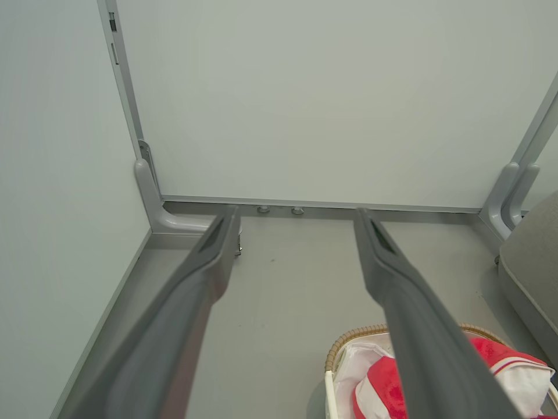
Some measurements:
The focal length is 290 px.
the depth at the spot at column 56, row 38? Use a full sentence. The z-distance from the camera to the spot at column 56, row 38 is 31.3 centimeters.
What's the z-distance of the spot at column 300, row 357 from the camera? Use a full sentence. Measured from the camera, the spot at column 300, row 357 is 50.2 centimeters away.
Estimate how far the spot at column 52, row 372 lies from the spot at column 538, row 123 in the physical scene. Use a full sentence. The actual distance between the spot at column 538, row 123 and the spot at column 52, row 372 is close to 101.6 centimeters.
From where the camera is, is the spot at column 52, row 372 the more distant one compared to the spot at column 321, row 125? no
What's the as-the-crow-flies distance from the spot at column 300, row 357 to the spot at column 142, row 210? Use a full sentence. As the crow flies, the spot at column 300, row 357 to the spot at column 142, row 210 is 40.5 centimeters.
